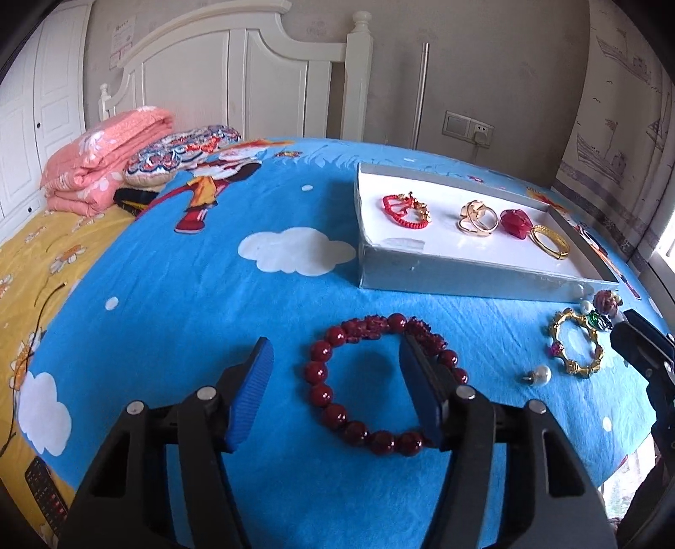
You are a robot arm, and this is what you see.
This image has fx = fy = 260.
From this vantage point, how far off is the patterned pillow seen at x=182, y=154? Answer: 497 millimetres
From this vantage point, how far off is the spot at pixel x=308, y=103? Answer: 718 millimetres
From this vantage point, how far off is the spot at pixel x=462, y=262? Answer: 145 millimetres
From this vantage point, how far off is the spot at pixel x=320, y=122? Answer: 754 millimetres
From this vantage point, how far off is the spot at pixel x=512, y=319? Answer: 153 millimetres
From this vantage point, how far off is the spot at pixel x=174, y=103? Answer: 771 millimetres
